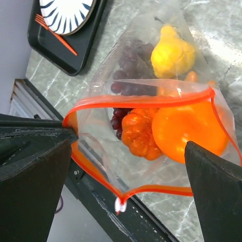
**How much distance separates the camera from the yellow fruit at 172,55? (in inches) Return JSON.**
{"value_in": 10.9}

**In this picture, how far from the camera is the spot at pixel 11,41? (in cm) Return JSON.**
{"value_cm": 57.2}

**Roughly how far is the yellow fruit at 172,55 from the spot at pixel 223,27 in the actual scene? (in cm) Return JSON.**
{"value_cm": 9.0}

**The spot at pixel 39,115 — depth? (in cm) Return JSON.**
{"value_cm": 60.3}

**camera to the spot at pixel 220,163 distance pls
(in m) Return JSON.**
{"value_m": 0.095}

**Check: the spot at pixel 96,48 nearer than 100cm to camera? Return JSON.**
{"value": true}

